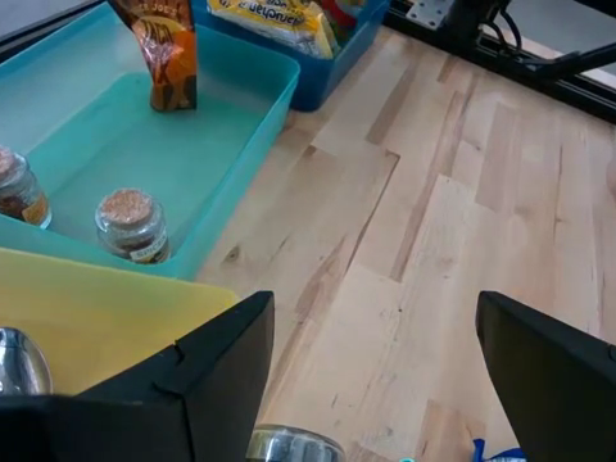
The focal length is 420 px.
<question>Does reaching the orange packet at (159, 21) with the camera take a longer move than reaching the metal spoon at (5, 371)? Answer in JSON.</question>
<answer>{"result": "yes"}</answer>
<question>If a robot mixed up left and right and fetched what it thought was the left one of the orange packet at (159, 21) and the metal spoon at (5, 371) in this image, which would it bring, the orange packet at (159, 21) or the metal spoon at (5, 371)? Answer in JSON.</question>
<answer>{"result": "the orange packet"}</answer>
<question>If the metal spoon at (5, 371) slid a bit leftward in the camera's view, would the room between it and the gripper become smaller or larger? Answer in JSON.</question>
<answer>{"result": "larger"}</answer>
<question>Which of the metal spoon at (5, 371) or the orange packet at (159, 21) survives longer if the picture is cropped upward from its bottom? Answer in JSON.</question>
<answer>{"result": "the orange packet"}</answer>
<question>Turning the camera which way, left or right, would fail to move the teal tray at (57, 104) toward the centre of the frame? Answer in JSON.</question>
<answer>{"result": "right"}</answer>
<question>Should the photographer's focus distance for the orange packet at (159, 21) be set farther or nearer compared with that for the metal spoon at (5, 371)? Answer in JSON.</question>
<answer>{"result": "farther"}</answer>
